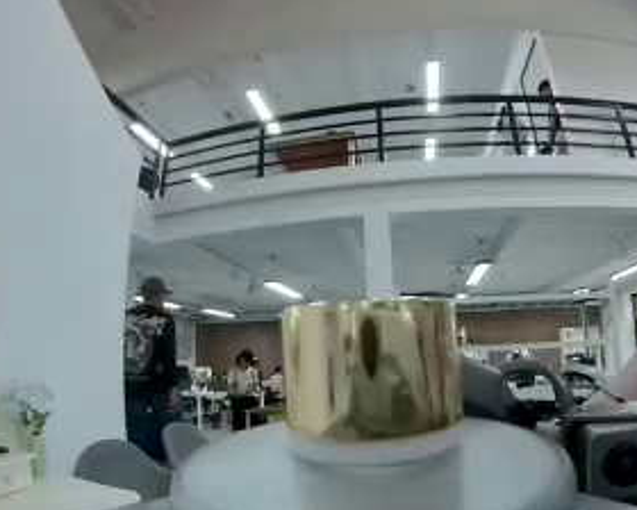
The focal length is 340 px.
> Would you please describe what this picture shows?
A shiny gold cylindrical object stands close to the camera in a bright two-level office, with people, desks and chairs behind it and a railed balcony above.
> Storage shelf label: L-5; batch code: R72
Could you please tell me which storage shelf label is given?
L-5
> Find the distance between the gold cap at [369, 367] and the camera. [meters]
Looks like 0.07 m.
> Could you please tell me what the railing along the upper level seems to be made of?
Black-painted metal
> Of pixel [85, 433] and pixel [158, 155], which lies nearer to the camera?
Looks like pixel [85, 433].
